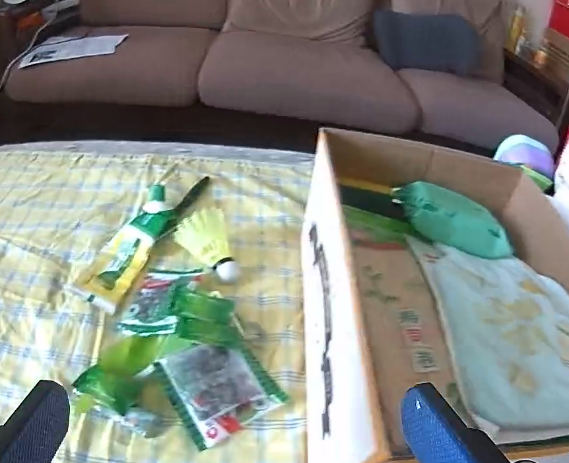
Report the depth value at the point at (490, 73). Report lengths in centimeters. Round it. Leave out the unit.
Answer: 147
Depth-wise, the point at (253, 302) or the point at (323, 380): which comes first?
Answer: point at (323, 380)
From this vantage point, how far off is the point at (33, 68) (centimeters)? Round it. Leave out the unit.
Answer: 94
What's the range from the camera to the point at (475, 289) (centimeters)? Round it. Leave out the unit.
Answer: 32
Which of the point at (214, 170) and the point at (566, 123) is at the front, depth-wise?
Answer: point at (214, 170)
